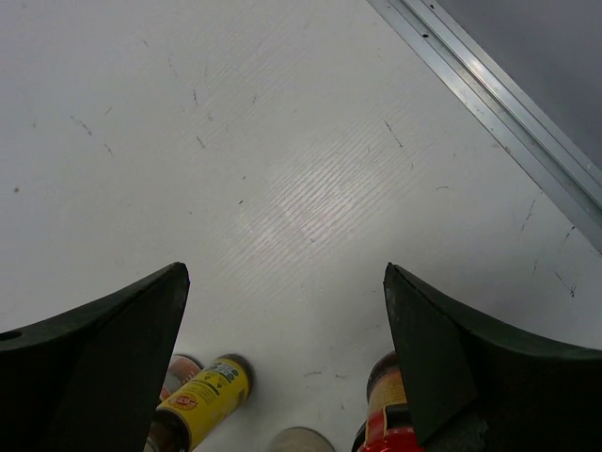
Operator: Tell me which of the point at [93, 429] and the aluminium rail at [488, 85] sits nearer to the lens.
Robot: The point at [93, 429]
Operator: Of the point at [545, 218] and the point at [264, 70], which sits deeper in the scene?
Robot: The point at [264, 70]
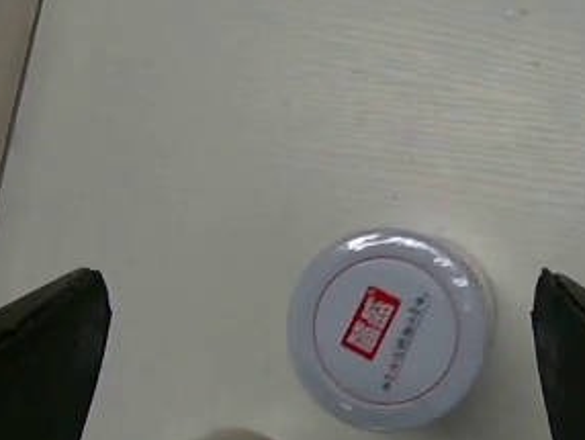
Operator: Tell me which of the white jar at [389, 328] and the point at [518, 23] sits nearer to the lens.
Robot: The white jar at [389, 328]
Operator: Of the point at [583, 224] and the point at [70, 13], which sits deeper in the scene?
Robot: The point at [70, 13]
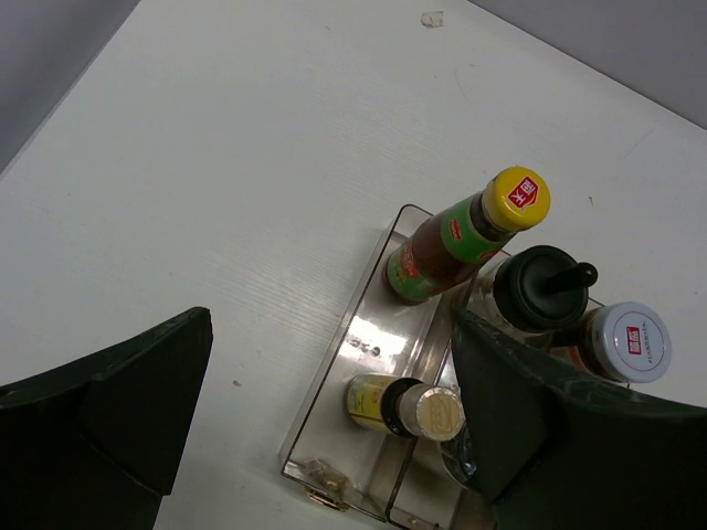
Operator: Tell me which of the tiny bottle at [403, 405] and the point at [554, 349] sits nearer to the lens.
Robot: The tiny bottle at [403, 405]
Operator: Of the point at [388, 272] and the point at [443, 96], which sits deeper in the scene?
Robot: The point at [443, 96]
